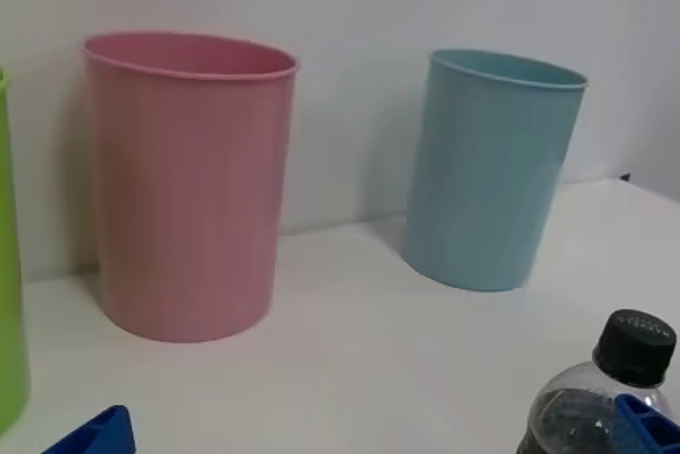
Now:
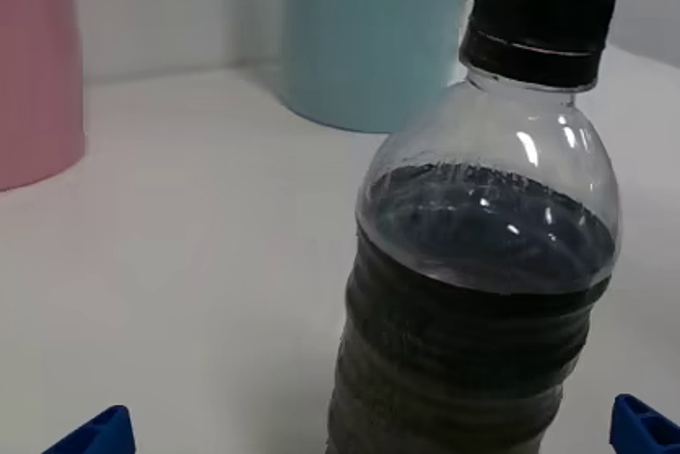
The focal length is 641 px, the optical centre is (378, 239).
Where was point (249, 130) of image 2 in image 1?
[384, 286]
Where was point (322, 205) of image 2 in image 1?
[449, 358]
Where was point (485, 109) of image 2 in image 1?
[607, 388]
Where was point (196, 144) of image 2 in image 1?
[348, 298]
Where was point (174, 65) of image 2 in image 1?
[320, 222]
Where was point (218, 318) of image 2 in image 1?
[392, 450]
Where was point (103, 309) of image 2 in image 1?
[315, 440]
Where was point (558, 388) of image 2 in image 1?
out of view
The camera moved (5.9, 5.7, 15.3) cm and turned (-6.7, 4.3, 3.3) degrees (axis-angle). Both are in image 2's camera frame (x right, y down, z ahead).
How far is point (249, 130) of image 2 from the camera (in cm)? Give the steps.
In image 1: (384, 286)
Lens distortion: small
Corrected for the turn = (384, 286) rotated by (6.7, -4.3, -3.3) degrees = (336, 212)
Parallax in x = 336 - 249 = 87 px
Pixels from centre = 336 - 378 = -42 px
Depth = (focal length · move right - pixels from centre · move ahead) / parallax = (641 · 5.9 - (-42) · 15.3) / 87 = (3781.9 - (-642.6)) / 87 = 4424.5 / 87 = 50.9 cm
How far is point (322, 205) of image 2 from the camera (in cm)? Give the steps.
In image 1: (449, 358)
Lens distortion: small
Corrected for the turn = (449, 358) rotated by (6.7, -4.3, -3.3) degrees = (404, 279)
Parallax in x = 404 - 322 = 82 px
Pixels from centre = 404 - 378 = 26 px
Depth = (focal length · move right - pixels from centre · move ahead) / parallax = (641 · 5.9 - 26 · 15.3) / 82 = (3781.9 - 397.8) / 82 = 3384.1 / 82 = 41.3 cm
